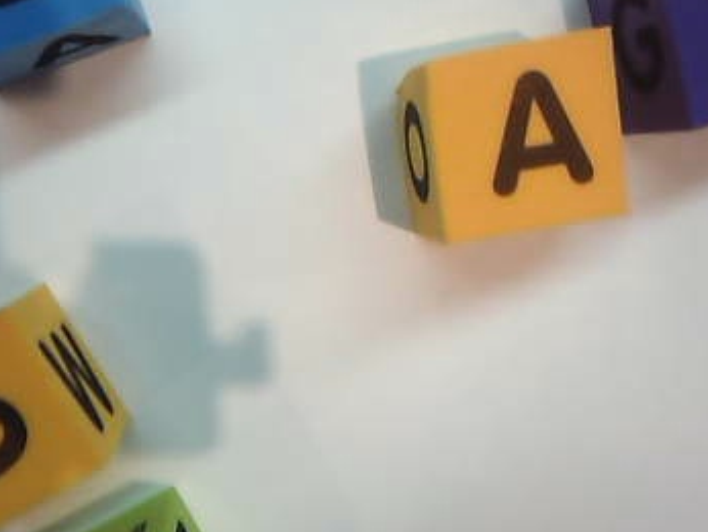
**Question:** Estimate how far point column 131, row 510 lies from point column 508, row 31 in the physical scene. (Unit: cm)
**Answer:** roughly 19.2 cm

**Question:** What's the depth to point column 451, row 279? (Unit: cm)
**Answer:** roughly 29.9 cm

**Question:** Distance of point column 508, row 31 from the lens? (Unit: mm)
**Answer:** roughly 292 mm

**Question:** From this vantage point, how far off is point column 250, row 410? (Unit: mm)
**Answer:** roughly 297 mm

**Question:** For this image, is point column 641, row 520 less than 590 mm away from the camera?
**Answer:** yes

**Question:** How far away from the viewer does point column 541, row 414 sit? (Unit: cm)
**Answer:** roughly 30.8 cm

